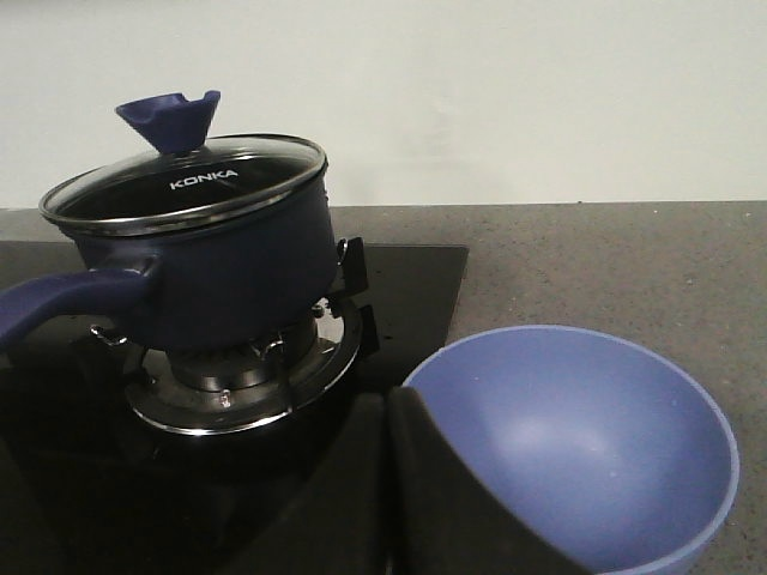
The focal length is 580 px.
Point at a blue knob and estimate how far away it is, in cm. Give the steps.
Location: (171, 122)
Edges: (167, 95), (171, 152)
Size in the image = sqrt((171 - 167)**2 + (152 - 95)**2) = 57 px
True size ~ 3.6 cm
Depth = focal length * true size / size in the image = 580 * 3.6 / 57 = 36.6 cm
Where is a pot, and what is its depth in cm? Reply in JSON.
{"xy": [204, 236], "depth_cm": 31.9}
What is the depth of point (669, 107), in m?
0.565
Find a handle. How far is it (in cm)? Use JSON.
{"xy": [100, 292], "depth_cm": 28.3}
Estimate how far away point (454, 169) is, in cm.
63.6
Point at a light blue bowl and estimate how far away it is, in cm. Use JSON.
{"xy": [597, 442], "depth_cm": 32.4}
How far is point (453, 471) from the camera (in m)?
0.083
